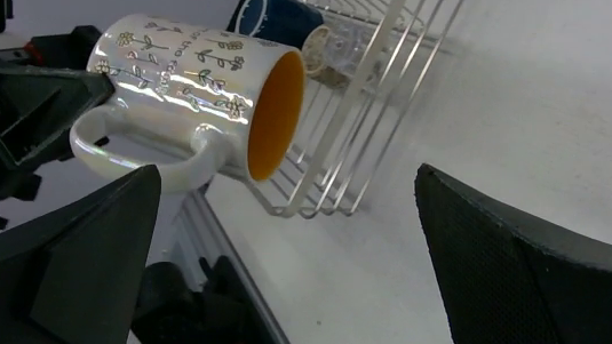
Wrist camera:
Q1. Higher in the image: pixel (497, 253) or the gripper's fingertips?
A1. the gripper's fingertips

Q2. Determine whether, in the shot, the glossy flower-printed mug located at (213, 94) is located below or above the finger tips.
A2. above

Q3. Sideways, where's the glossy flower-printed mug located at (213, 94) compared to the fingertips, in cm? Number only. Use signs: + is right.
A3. -3.9

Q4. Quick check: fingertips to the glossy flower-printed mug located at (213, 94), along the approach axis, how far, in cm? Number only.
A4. 8.0

